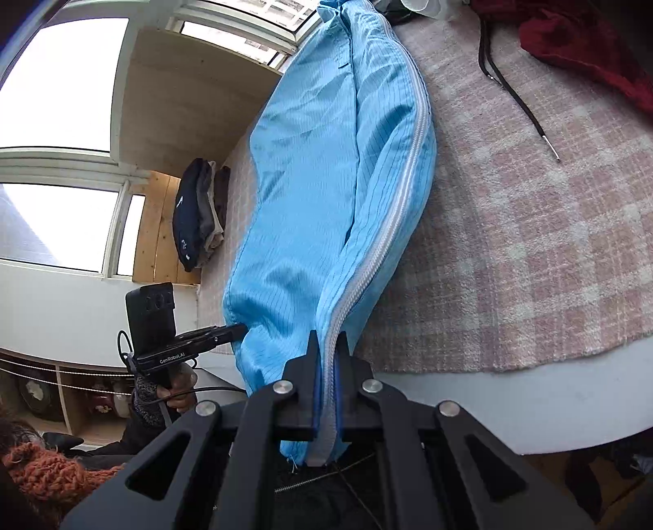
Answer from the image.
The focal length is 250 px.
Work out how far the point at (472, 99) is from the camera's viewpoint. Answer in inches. 5.8
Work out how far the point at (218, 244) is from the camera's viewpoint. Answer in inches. 23.8
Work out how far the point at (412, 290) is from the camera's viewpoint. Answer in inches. 7.4
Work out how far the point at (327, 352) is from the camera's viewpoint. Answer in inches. 4.2
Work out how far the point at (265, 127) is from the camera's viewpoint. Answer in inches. 14.8
